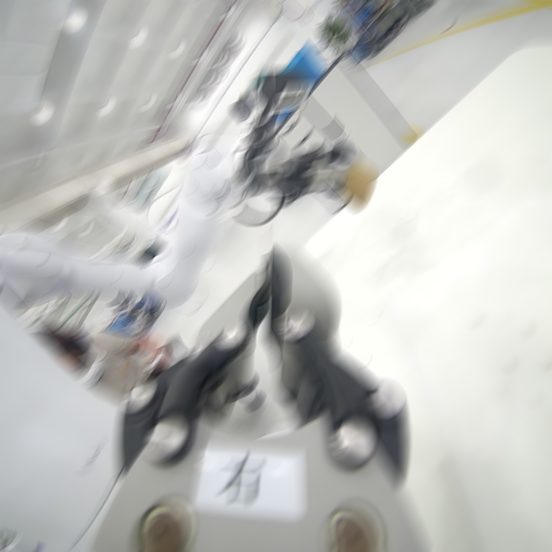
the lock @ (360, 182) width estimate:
32 mm.
